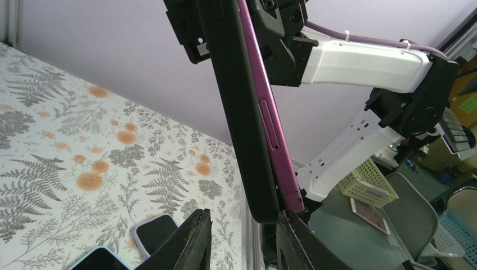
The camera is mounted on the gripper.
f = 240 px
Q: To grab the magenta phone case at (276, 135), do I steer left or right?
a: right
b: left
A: a
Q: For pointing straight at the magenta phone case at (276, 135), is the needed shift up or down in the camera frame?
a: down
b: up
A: b
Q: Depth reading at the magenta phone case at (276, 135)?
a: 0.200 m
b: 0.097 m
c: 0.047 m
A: b
